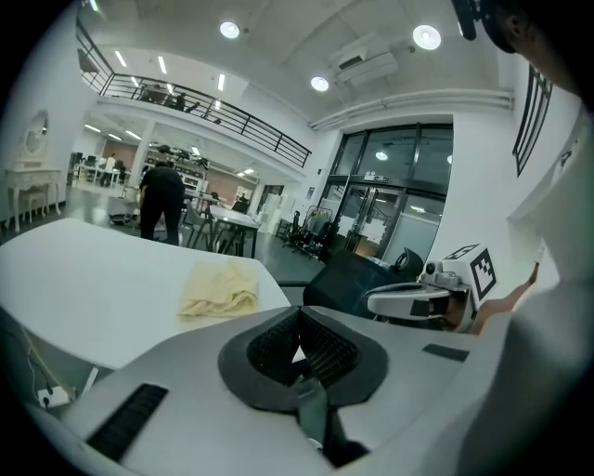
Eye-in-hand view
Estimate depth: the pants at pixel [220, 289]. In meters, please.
0.366 m.
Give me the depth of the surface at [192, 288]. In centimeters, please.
34.7 cm.
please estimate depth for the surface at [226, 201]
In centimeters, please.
701.8 cm.
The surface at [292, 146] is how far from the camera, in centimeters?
484.8 cm.
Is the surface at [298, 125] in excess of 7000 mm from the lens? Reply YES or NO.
NO.
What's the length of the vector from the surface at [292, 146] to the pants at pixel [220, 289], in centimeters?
579.4 cm.
